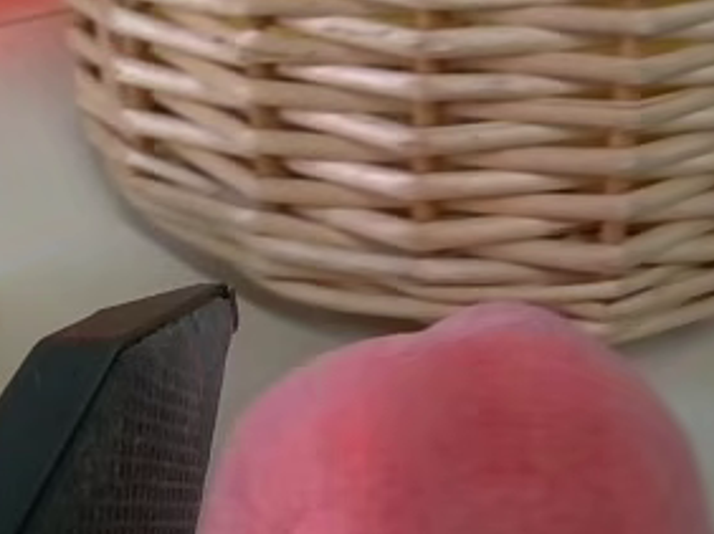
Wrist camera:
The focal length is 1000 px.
**Question:** Check the photo: how much farther is the point at <517, 218> than the point at <191, 304>? (Unit: cm) Roughly is fine. Format: JSON
**Answer:** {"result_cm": 8}

**Question:** Check the photo: how much farther is the point at <87, 282> than the point at <292, 527>? (Unit: cm) Roughly is fine. Format: JSON
**Answer:** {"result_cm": 9}

**Question:** Could you work out the distance between the point at <87, 282> and the point at <586, 54>? (Unit: cm) Roughly is fine. Format: JSON
**Answer:** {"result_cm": 11}

**Question:** Checking: how far is the point at <449, 44> from my camera right now? (Unit: cm) Roughly is fine. Format: JSON
**Answer:** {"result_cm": 16}

**Question:** Report the depth value at the point at <586, 54>. (Unit: cm) Roughly is fine. Format: JSON
**Answer:** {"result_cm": 16}

